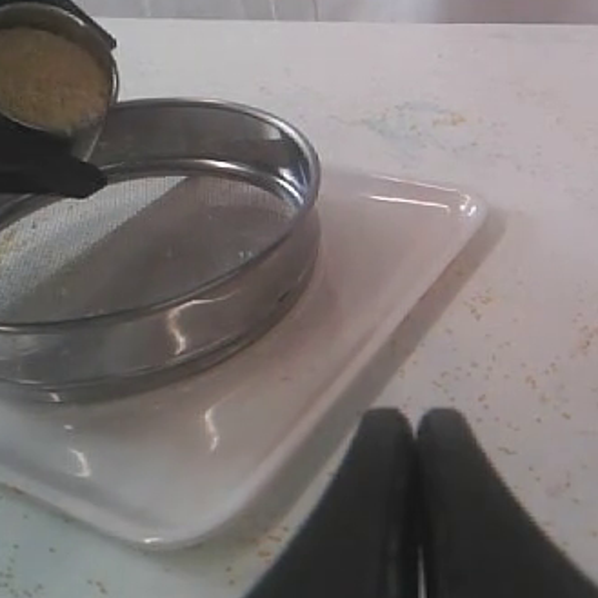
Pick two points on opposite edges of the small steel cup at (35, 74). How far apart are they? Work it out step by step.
Physical span ≈ 4.9 cm
Edges: (12, 121), (67, 12)
Span in pixels = √((67 - 12)² + (121 - 12)²) = 122 px
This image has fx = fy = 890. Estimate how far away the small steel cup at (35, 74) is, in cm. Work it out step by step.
Distance = focal length × physical span / span in pixels = 890 × 4.9 / 122 = 35.7 cm
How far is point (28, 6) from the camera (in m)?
0.353
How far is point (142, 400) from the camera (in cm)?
38.8
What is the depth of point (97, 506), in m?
0.342
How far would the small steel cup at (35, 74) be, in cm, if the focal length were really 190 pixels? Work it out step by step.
Distance = focal length × physical span / span in pixels = 190 × 4.9 / 122 = 7.6 cm
